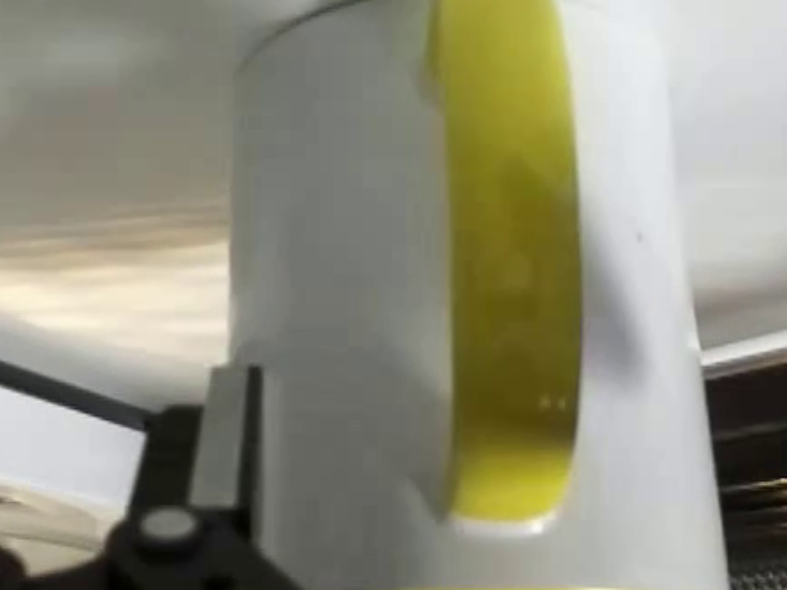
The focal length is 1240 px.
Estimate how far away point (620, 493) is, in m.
0.17
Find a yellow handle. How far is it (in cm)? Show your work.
Pixel: (500, 55)
Endpoints: (448, 246), (580, 240)
Size in pixels = sqrt((580 - 448)^2 + (246 - 240)^2) = 132 px
Real size: about 1.7 cm
Depth = focal length * real size / size in pixels = 1240 * 1.7 / 132 = 16.0 cm
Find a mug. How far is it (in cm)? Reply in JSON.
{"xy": [412, 177], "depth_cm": 18.6}
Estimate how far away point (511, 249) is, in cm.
15.9
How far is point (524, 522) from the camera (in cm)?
16.8
